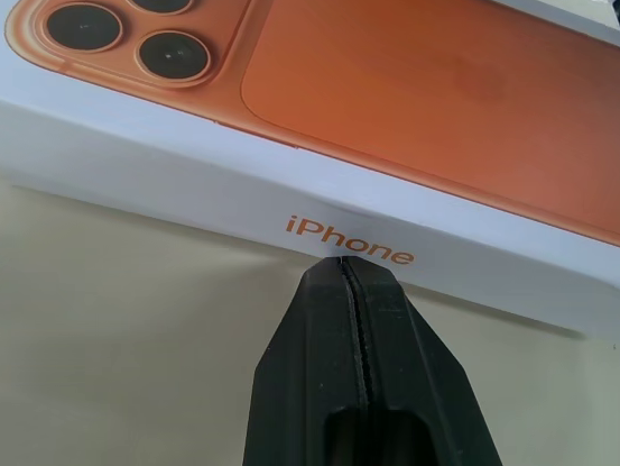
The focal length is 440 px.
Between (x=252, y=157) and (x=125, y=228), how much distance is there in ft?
0.17

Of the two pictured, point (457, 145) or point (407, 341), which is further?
point (457, 145)

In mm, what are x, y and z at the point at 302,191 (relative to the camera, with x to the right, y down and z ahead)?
(-1, -7, 79)

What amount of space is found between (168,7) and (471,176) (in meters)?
0.07

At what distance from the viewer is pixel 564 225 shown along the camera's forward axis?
0.09m

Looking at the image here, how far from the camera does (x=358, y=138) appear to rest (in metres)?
0.09

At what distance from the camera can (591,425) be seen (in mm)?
121

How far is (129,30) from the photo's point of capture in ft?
0.29

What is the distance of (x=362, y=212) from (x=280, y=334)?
27mm

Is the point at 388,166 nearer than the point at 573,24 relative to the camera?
Yes

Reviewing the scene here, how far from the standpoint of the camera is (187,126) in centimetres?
8.1

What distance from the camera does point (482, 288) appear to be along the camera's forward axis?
0.329 ft

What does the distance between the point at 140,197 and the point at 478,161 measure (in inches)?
2.79

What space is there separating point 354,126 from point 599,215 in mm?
55

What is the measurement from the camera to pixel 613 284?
8.7cm

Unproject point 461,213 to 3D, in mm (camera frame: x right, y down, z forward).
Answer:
(29, -4, 86)

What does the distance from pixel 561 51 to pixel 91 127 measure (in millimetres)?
122

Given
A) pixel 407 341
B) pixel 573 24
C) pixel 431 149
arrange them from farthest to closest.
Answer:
pixel 573 24 → pixel 431 149 → pixel 407 341

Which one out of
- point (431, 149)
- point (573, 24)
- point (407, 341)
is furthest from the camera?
point (573, 24)

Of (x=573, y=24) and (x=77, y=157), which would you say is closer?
(x=77, y=157)

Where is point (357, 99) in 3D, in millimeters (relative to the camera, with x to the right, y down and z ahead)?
(10, -27, 91)

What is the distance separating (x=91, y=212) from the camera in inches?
4.39

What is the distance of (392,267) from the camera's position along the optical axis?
0.10 metres
